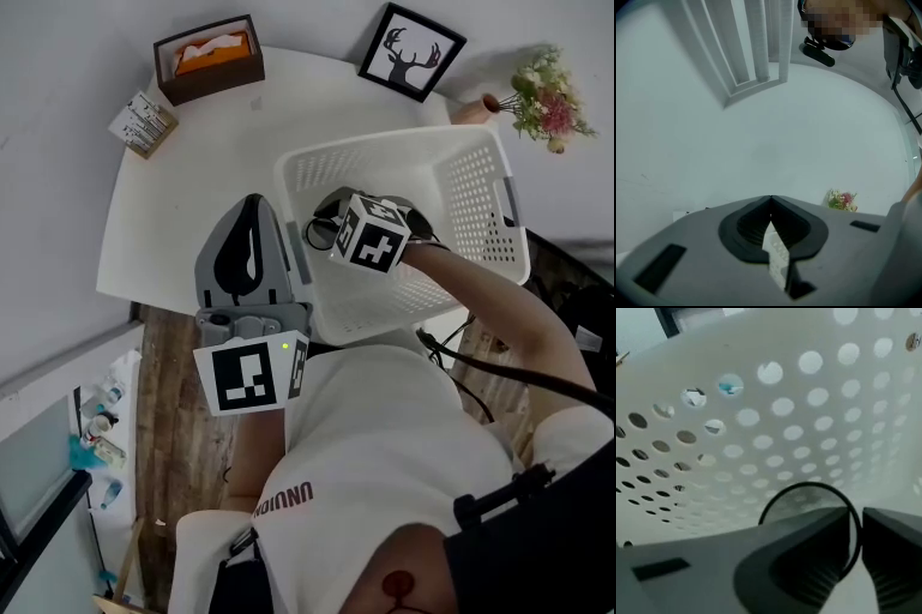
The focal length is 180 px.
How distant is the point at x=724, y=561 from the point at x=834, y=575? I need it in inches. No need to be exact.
The point at x=834, y=575 and the point at x=724, y=561 sit about 3 in from each other.
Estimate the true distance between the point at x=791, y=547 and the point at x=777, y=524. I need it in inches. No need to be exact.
Between the point at x=791, y=547 and the point at x=777, y=524, the distance is 1 in.
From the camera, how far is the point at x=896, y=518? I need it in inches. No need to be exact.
From the look of it, the point at x=896, y=518 is 3 in from the camera.
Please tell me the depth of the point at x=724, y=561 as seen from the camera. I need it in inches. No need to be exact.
Measured from the camera, the point at x=724, y=561 is 3 in away.
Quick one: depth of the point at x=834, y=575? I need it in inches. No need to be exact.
The camera sees the point at x=834, y=575 at a depth of 4 in.
